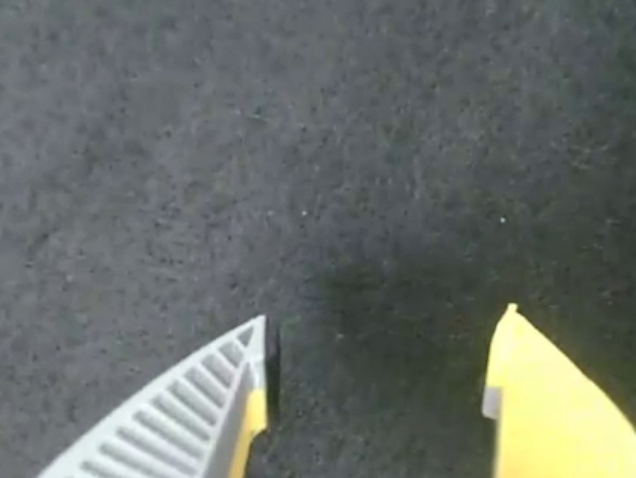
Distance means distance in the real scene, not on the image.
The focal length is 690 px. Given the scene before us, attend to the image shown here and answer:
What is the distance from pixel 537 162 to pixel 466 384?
0.048 metres

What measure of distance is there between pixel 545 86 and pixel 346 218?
46mm

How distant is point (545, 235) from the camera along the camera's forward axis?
5.49 inches

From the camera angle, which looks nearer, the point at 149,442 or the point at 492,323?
the point at 149,442

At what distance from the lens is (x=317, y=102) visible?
133 mm

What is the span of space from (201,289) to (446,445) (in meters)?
0.062

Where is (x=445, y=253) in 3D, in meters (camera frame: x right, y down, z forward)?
(0.026, 0.003, 0.140)

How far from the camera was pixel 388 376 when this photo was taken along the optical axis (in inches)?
5.74

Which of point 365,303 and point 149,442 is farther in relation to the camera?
point 365,303

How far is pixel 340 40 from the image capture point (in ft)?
0.428

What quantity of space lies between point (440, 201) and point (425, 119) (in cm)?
1.7

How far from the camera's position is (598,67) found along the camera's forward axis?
0.132m

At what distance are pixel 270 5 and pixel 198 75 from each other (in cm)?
1.9

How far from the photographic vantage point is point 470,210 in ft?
0.453

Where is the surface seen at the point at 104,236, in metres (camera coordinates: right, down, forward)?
(-0.043, 0.000, 0.138)

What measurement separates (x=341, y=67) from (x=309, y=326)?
52mm

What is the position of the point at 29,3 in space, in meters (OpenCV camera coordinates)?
(-0.054, -0.044, 0.128)

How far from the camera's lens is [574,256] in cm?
14.1

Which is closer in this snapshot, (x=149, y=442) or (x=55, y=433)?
(x=149, y=442)

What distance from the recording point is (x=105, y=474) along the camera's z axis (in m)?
0.089

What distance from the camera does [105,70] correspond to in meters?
0.131
